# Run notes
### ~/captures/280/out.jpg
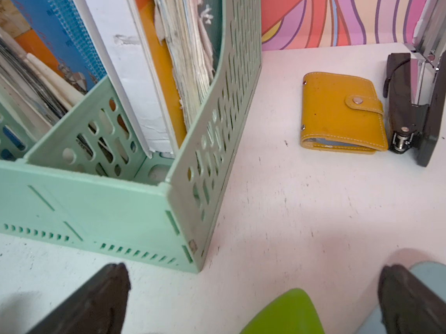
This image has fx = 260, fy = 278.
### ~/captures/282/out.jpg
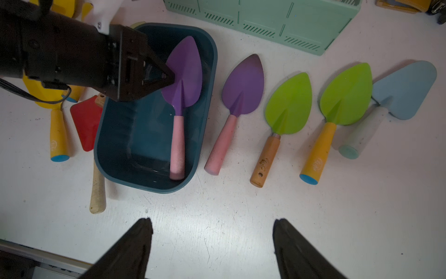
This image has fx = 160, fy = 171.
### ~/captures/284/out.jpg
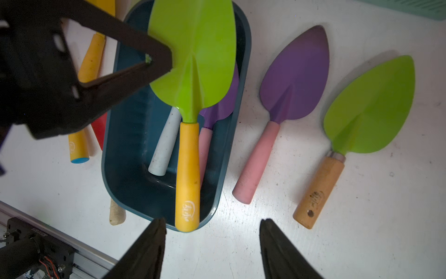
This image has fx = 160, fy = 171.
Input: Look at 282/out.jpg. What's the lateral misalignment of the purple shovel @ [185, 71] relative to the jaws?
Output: 5.3 cm left
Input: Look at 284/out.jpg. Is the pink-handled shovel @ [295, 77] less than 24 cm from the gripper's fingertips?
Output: Yes
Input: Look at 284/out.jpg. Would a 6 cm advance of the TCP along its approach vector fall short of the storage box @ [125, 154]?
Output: Yes
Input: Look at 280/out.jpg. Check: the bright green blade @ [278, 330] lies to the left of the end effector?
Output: No
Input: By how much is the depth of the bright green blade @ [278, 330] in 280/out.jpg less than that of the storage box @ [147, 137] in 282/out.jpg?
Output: 15.2 cm
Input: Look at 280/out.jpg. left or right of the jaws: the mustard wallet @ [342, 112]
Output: Right
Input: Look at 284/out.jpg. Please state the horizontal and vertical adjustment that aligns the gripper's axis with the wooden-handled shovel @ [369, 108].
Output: 17.9 cm right; 3.6 cm up
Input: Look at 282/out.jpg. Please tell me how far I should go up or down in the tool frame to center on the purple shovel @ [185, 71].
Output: 6.4 cm up
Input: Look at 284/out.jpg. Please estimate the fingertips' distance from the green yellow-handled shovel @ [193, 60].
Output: 12.3 cm
